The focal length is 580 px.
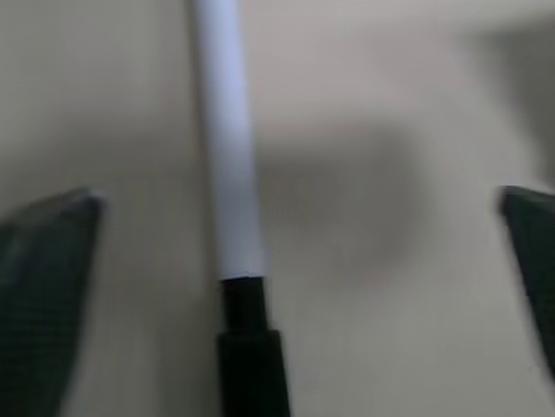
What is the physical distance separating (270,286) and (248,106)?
0.038 m

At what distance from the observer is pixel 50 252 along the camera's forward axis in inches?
3.03

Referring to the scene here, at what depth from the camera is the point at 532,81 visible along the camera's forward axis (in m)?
0.132

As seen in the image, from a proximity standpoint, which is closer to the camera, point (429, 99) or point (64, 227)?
point (64, 227)

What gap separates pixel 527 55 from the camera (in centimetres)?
13.3

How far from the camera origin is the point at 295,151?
0.124 meters

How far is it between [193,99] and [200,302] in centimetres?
4.3

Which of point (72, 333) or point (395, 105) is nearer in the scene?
point (72, 333)

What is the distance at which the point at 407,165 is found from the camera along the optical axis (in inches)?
4.94

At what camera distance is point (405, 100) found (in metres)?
0.129

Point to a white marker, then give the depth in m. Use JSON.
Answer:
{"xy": [224, 155], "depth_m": 0.119}

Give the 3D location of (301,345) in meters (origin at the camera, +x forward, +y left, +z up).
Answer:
(0.117, -0.005, -0.027)

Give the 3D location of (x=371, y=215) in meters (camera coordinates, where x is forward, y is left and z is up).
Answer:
(0.123, -0.020, -0.001)

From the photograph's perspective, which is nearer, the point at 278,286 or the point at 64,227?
the point at 64,227

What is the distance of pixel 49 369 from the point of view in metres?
0.076

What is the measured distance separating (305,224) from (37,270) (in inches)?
2.40

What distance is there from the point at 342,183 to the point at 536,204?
0.139 feet

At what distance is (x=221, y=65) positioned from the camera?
12.1 centimetres
